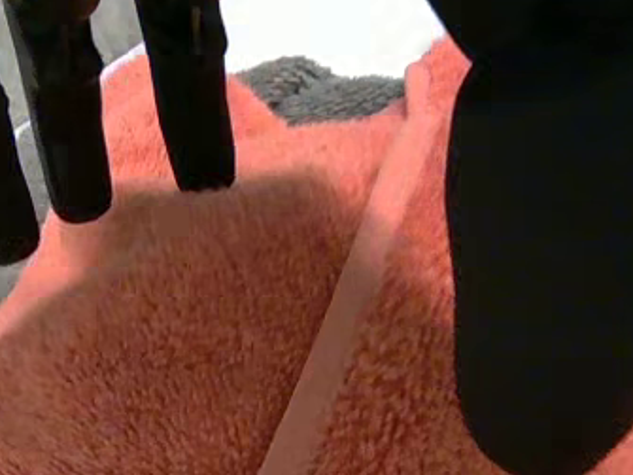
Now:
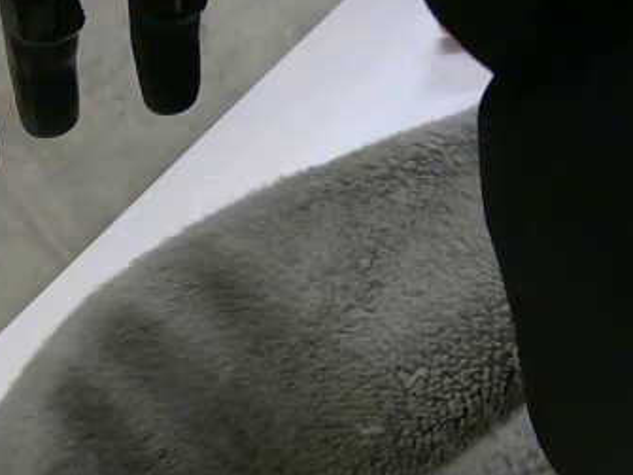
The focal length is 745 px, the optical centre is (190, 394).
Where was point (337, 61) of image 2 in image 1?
out of view
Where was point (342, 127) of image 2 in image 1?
out of view
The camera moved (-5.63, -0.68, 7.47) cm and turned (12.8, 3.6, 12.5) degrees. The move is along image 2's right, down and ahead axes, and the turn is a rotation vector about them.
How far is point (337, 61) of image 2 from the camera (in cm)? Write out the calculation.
Same point in image 1: out of view, so can't triangulate
Depth: about 56.3 cm
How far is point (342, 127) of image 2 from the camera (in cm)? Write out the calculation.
Same point in image 1: out of view, so can't triangulate
Depth: about 47.3 cm
